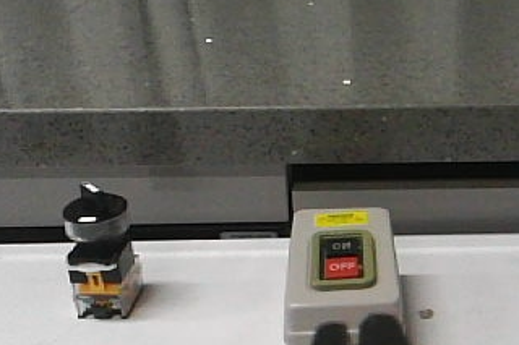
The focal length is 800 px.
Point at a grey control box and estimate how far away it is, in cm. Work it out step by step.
Position in the image: (343, 266)
Edge pixels: (286, 294), (399, 285)
Span in pixels = sqrt((399 - 286)**2 + (294 - 285)**2) = 113 px
Physical span ~ 5.6 cm
Distance = focal length * physical span / span in pixels = 800 * 5.6 / 113 = 39.6 cm
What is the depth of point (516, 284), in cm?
48.4
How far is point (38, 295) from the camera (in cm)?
48.2
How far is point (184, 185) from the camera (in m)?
0.537
